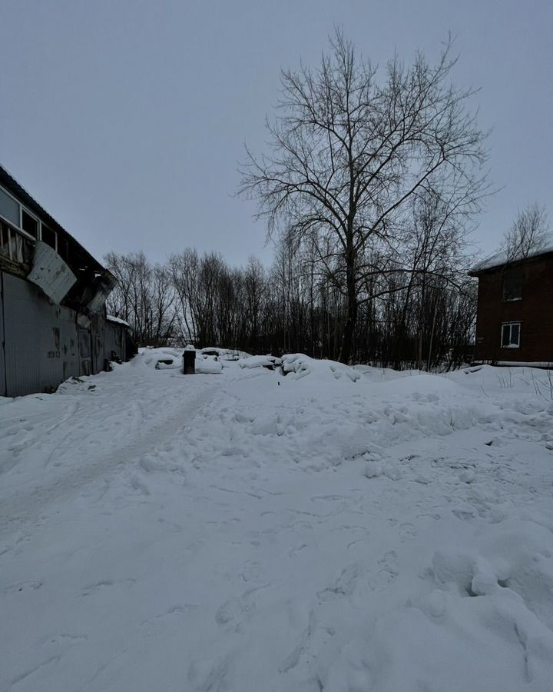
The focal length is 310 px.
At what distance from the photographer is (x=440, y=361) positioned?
66.8 ft

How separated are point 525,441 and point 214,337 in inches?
1403

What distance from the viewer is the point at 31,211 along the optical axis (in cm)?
934

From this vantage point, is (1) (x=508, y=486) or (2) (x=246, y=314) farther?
(2) (x=246, y=314)

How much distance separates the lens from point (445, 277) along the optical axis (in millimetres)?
14039

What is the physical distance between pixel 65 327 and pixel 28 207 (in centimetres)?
400

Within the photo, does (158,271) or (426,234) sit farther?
(158,271)

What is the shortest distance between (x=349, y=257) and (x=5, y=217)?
1315cm

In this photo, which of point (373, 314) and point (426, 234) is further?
point (373, 314)

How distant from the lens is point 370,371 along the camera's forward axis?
49.1 feet

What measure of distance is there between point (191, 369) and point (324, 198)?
37.1 feet

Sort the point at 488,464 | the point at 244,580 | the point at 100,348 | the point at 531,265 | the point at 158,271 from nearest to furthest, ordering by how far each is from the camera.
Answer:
1. the point at 244,580
2. the point at 488,464
3. the point at 100,348
4. the point at 531,265
5. the point at 158,271

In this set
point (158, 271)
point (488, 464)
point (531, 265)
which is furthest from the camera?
point (158, 271)

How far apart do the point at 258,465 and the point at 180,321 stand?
142 feet

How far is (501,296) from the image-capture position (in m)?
20.8

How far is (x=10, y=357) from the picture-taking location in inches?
307

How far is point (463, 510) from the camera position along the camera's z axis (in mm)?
2920

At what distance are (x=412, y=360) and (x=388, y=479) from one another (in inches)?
742

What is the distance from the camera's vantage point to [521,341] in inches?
780

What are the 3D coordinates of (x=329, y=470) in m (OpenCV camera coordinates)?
(0.73, 1.70, 4.16)

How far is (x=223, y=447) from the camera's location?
497cm

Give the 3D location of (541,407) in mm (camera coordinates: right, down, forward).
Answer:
(4945, 1141, 5703)

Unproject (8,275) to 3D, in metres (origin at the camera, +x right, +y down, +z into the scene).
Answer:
(-6.85, -1.79, 7.79)
